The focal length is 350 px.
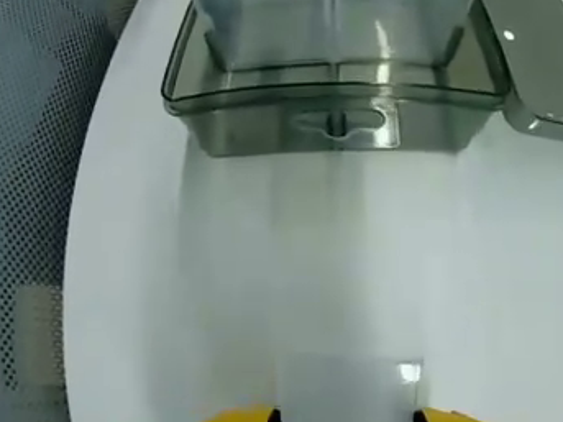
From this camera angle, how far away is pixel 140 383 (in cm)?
12.6

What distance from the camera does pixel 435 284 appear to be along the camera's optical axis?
119mm

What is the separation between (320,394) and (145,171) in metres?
0.123

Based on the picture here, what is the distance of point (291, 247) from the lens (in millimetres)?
132

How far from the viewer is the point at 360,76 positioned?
150mm

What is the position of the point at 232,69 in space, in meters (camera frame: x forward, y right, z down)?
(0.163, -0.027, -0.070)

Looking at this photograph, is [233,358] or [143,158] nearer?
[233,358]

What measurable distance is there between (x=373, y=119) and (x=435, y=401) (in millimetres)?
105

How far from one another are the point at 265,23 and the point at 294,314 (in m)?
0.119

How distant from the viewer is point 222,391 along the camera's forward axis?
0.120m

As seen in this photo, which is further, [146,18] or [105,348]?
[146,18]

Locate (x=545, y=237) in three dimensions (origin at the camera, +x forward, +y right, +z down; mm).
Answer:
(116, 111, 8)

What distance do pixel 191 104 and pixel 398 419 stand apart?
0.429ft

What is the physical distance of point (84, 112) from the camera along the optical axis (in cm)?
21.3

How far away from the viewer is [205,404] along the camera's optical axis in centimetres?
11.9

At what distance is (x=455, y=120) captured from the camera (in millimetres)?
105
